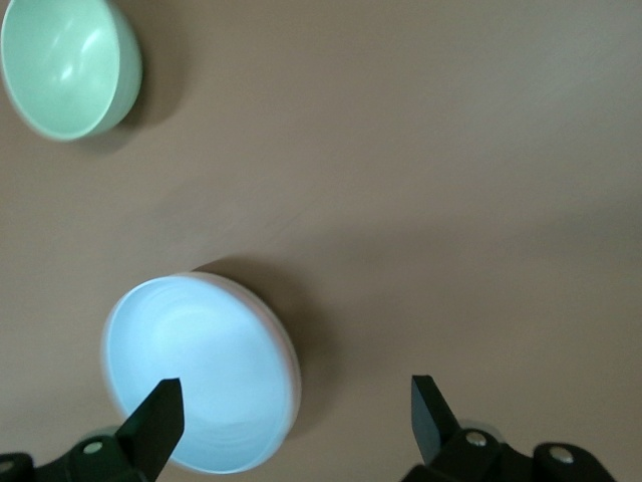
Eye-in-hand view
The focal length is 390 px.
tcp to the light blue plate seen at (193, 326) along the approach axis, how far about 192 mm
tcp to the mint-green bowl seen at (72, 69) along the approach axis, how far about 228 mm
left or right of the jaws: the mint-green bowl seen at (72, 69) left
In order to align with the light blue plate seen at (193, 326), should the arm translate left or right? left
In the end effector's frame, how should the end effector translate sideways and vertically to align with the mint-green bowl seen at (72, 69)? left: 225 mm; up: 199 mm
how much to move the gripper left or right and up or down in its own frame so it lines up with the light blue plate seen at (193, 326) left: 108 mm; down: 40 mm
